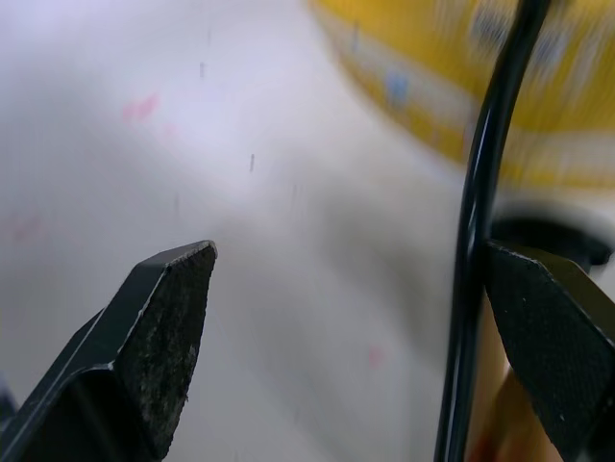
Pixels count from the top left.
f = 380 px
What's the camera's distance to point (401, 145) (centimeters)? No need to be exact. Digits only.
17
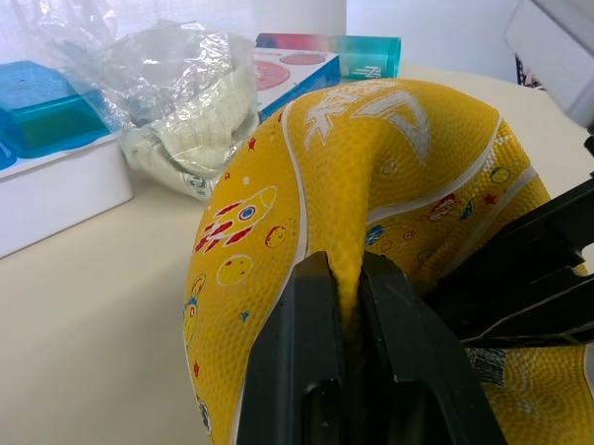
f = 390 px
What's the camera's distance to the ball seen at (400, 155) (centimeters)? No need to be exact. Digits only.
11
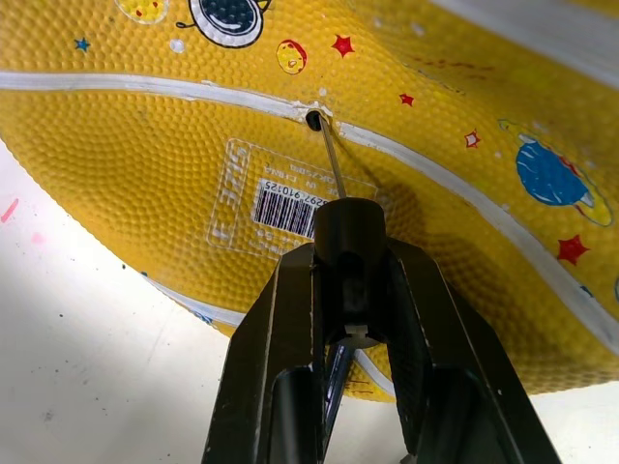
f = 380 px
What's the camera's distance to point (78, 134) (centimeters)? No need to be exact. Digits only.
10
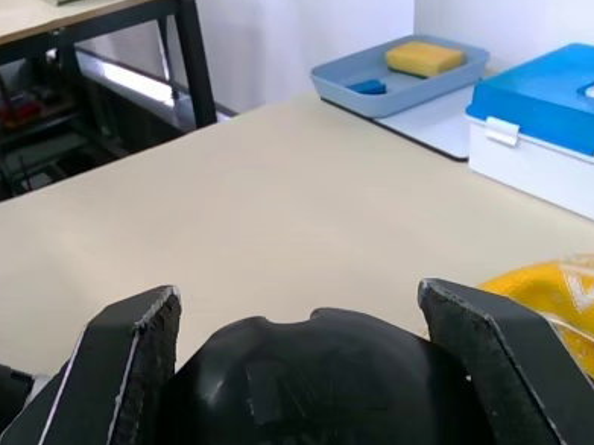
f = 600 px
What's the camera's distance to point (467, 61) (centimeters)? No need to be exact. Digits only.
87
